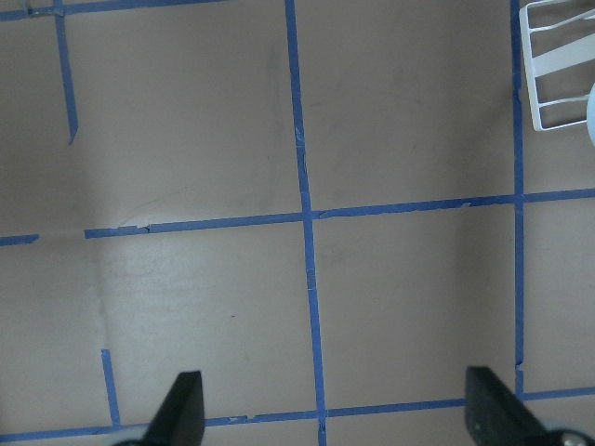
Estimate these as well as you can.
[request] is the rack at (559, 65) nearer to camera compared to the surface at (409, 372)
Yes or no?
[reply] Yes
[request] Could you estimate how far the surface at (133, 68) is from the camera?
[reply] 0.454 m
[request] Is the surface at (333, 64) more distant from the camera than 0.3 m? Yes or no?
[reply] Yes
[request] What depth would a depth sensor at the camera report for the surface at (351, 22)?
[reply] 0.451 m
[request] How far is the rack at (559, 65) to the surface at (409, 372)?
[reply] 0.361 m
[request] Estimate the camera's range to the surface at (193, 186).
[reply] 0.472 m
